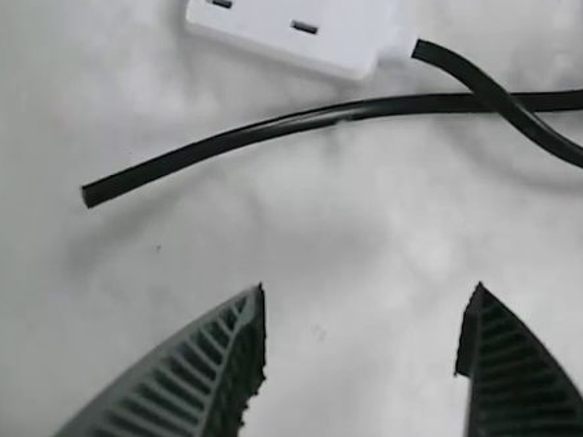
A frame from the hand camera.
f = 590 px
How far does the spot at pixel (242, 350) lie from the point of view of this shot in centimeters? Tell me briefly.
Its depth is about 11 centimeters.
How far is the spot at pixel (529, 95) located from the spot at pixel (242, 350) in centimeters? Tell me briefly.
They're about 9 centimeters apart.
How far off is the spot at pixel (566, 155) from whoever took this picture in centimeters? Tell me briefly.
That's 14 centimeters.
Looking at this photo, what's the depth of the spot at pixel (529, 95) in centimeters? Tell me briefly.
About 14 centimeters.
